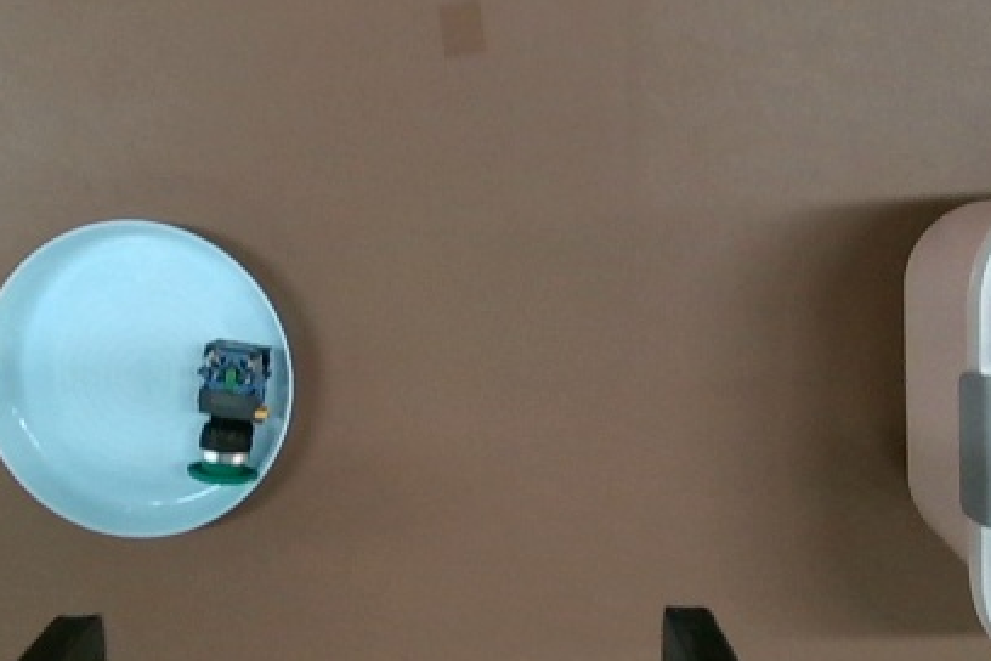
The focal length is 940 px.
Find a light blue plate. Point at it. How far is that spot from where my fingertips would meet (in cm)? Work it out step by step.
Where the fingertips would meet: at (390, 629), depth ≈ 16.4 cm
Light blue plate: at (98, 329), depth ≈ 55.2 cm
Ahead = object depth - fingertip depth = 55.2 - 16.4 = 38.8 cm
Right of the fingertips ≈ -19.6 cm
Down from the fingertips ≈ -2.9 cm
Total distance = √(ahead² + right² + down²) = √(38.8² + (-19.6)² + (-2.9)²) = 43.6 cm
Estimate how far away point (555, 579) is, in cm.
55.2
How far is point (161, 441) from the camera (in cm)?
55.4
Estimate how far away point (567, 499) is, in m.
0.548
